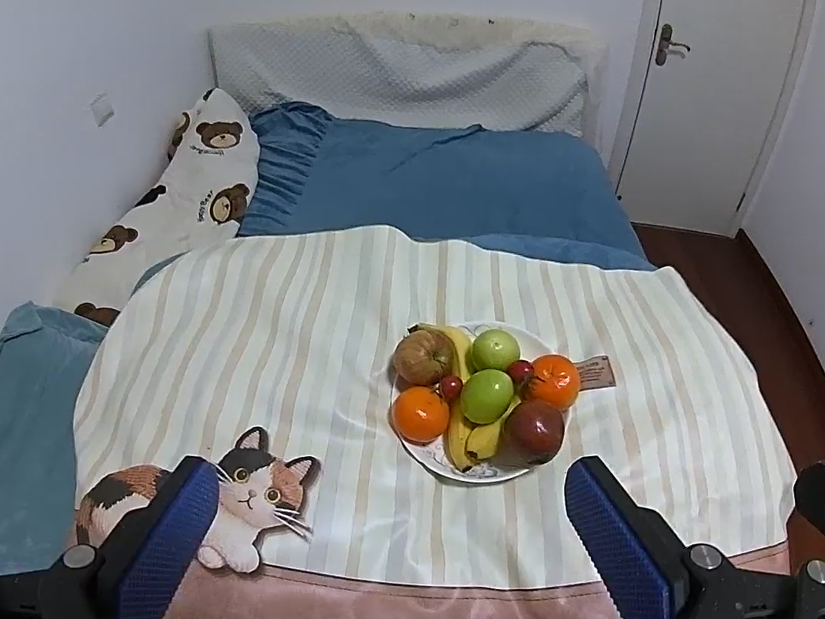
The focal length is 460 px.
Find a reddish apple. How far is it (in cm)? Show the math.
Position in the image: (423, 356)
Endpoints: (395, 373), (452, 341)
Size in the image = sqrt((452 - 395)^2 + (373 - 341)^2) = 65 px
True size: about 7.1 cm
Depth = focal length * true size / size in the image = 460 * 7.1 / 65 = 50.2 cm
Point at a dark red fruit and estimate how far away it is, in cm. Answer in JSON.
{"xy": [535, 431], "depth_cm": 41.3}
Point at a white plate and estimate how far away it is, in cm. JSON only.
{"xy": [476, 473], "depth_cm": 46.0}
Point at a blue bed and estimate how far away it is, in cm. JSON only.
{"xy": [446, 180], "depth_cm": 132.9}
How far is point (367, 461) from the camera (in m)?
0.462
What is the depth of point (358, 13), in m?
1.355
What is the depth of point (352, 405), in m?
0.495
